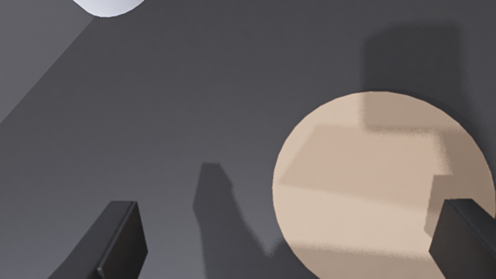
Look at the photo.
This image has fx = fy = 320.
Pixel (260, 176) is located forty-nine millimetres from the end effector's fingertips.
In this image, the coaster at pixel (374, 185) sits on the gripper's right.
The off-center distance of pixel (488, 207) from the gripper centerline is seventy-nine millimetres right.
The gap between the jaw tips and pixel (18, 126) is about one hundred eighty-five millimetres.
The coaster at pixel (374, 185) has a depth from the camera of one hundred thirty-five millimetres.
